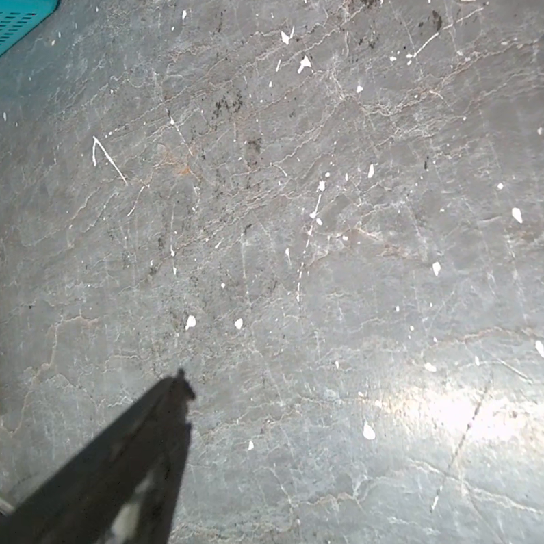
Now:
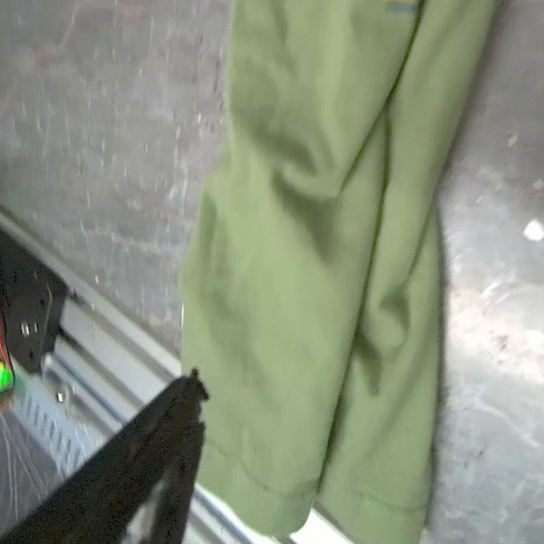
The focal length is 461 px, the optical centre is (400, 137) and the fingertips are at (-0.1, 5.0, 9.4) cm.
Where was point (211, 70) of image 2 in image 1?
[150, 356]
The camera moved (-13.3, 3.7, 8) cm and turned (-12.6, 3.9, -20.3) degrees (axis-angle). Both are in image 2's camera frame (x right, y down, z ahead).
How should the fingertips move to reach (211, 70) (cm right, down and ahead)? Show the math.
In image 1: (150, 356)
Lens distortion: small
Corrected for the turn = (150, 356) rotated by (12.6, -3.9, 20.3) degrees = (81, 149)
Shift in x = 81 - 211 = -130 px
Pixels from centre = 81 - 400 = -319 px
Depth = (focal length · move right - pixels from centre · move ahead) / shift = (461 · (-13.3) - (-319) · 8) / (-130) = (-6131.3 - (-2552)) / (-130) = -3579.3 / (-130) = 27.5 cm
Right of the camera ≈ -11.2 cm
Down from the camera ≈ -3.7 cm
From the fingertips = (right, down, depth) - fingertips = (-11.2, -3.7, 27.5) - (-0.1, 5.0, 9.4) = (-11.1, -8.7, 18.1) cm
Between the fingers? no
